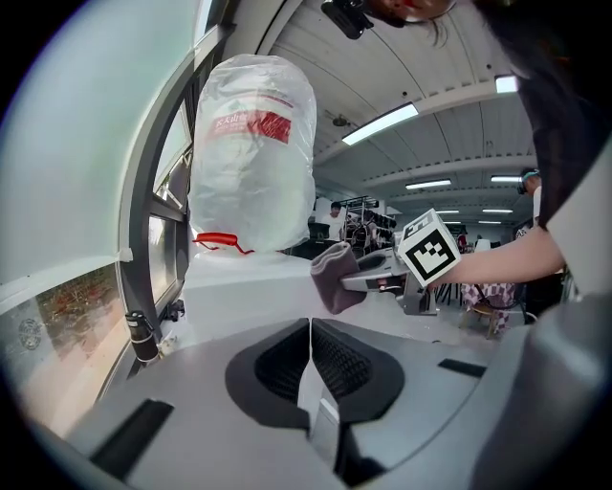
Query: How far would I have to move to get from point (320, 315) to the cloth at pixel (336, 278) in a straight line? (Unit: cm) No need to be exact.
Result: Around 9 cm.
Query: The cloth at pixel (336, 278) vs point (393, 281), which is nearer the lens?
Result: Point (393, 281).
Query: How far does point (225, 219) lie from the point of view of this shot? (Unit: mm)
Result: Around 215 mm.
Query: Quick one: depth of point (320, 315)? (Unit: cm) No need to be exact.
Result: Around 27 cm.
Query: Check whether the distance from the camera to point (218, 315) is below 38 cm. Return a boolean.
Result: True
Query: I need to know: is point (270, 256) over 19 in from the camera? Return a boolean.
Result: False
